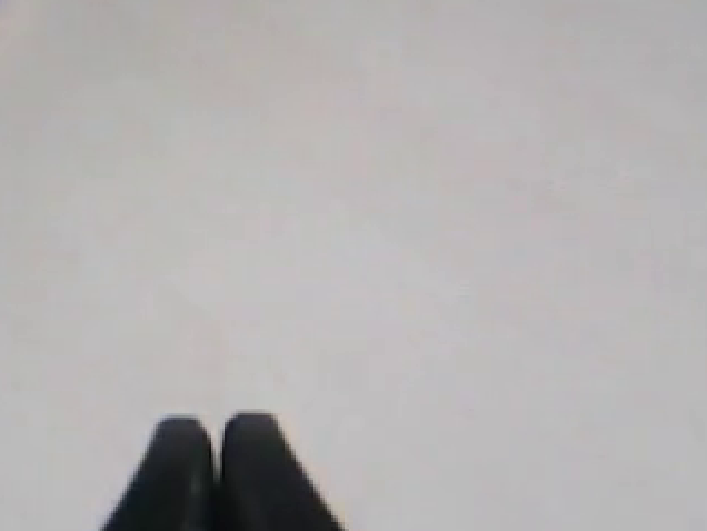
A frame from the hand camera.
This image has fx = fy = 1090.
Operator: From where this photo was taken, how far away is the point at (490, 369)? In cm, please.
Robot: around 34.3 centimeters
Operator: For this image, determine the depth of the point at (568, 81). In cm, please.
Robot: around 36.0 centimeters
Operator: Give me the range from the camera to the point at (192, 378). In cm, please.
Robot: around 35.6 centimeters
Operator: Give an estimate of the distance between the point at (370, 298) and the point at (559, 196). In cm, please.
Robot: around 6.7 centimeters
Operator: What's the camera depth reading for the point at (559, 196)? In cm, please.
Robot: around 35.3 centimeters
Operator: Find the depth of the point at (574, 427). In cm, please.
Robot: around 33.6 centimeters
